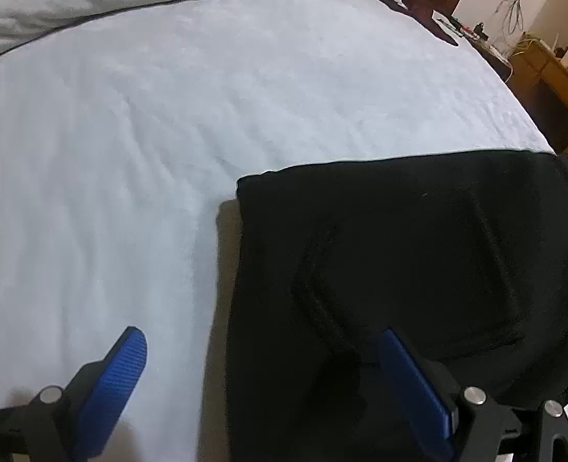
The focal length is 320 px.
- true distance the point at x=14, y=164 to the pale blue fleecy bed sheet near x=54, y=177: 52 mm.
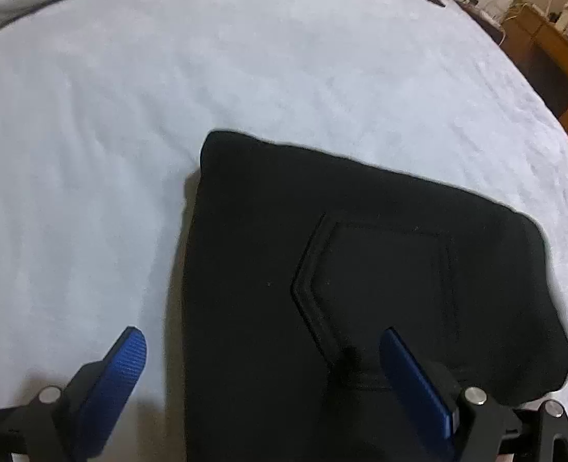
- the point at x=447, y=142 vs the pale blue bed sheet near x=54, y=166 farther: The point at x=447, y=142.
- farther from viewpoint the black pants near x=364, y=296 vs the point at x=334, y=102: The point at x=334, y=102.
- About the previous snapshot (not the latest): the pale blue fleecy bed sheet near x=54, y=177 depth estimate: 222 mm.
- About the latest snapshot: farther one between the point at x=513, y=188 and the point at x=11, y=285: The point at x=513, y=188.
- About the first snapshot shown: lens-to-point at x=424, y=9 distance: 1068 mm.
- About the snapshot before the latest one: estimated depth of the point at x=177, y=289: 210 mm.
